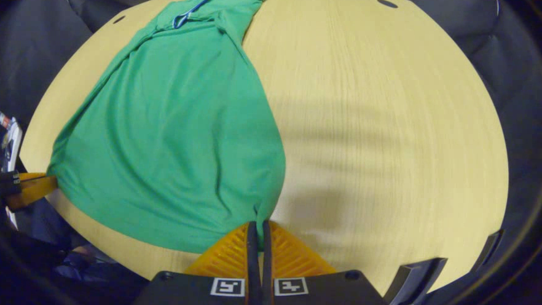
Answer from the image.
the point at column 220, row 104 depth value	0.18m
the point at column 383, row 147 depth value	0.16m
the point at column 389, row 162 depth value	0.16m
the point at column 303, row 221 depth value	0.15m
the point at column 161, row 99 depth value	0.19m
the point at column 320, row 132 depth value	0.17m
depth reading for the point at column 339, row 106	0.18m
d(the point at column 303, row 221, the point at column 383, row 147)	0.10m
